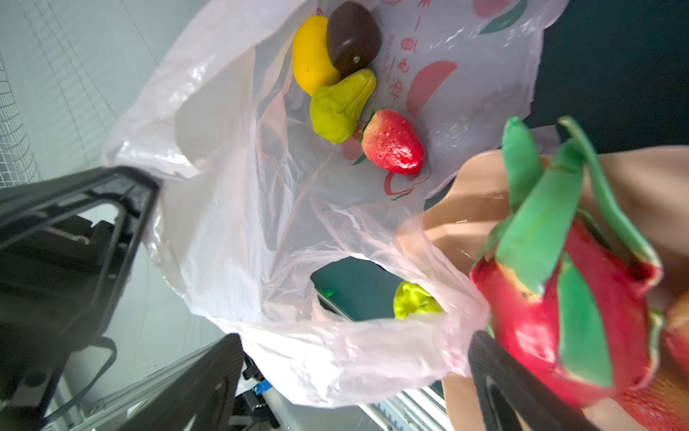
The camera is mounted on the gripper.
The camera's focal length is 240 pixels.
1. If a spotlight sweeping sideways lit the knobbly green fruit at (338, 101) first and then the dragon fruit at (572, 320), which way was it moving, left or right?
right
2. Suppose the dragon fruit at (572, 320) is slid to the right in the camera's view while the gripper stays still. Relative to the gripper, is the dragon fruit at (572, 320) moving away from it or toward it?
away from it
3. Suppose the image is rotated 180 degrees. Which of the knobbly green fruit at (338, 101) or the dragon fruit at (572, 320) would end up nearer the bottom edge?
the knobbly green fruit
